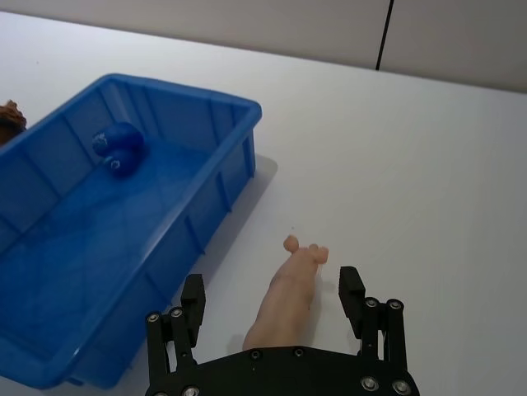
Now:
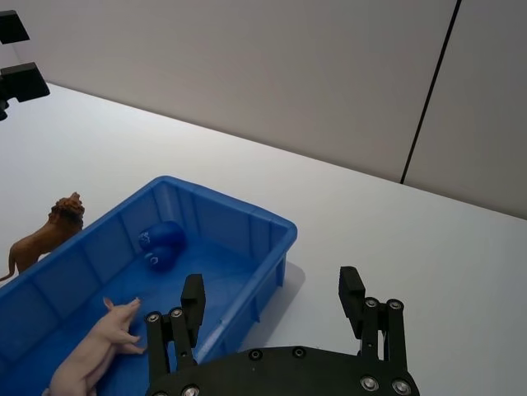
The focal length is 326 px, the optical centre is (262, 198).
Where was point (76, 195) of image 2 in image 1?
[13, 103]
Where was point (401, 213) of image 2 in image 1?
[376, 98]
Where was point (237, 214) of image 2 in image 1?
[196, 103]
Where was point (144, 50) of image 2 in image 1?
out of view
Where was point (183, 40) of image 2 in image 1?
out of view
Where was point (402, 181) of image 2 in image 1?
[377, 67]
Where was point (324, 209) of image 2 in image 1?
[294, 102]
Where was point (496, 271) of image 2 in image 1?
[474, 141]
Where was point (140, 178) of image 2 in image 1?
hidden
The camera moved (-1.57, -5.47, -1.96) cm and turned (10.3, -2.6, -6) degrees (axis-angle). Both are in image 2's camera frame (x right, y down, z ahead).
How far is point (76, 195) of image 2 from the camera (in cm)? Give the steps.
In image 1: (13, 103)
Lens distortion: small
Without the rotation = (13, 103) rotated by (-10.3, 2.6, 6) degrees = (52, 143)
Parallax in y = 143 - 195 = -52 px
Pixels from centre = 143 - 198 = -55 px
Depth = (focal length · move down - pixels from centre · move ahead) / parallax = (326 · (-5.47) - (-55) · (-1.96)) / (-52) = (-1783.22 - 107.8) / (-52) = -1891.02 / (-52) = 36.4 cm
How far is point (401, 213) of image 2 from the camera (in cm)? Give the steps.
In image 1: (376, 98)
Lens distortion: small
Without the rotation = (376, 98) rotated by (-10.3, 2.6, 6) degrees = (395, 171)
Parallax in y = 171 - 213 = -42 px
Pixels from centre = 171 - 198 = -27 px
Depth = (focal length · move down - pixels from centre · move ahead) / parallax = (326 · (-5.47) - (-27) · (-1.96)) / (-42) = (-1783.22 - 52.92) / (-42) = -1836.14 / (-42) = 43.7 cm
